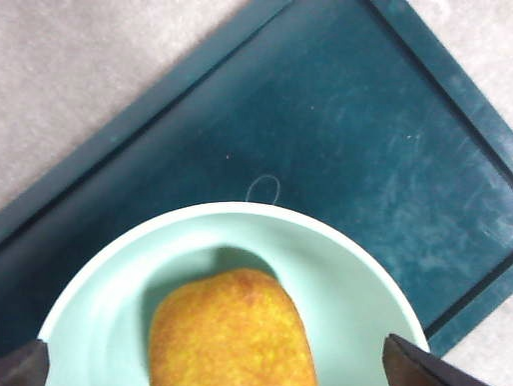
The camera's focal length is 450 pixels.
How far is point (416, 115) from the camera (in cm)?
19.9
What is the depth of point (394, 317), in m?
0.15
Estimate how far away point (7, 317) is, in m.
0.19
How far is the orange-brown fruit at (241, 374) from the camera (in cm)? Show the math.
Real size ≈ 5.7 cm
Edges: (149, 385), (313, 366)
Size in pixels = sqrt((313 - 149)^2 + (385 - 366)^2) = 165 px
Depth = focal length * real size / size in pixels = 450 * 5.7 / 165 = 15.5 cm
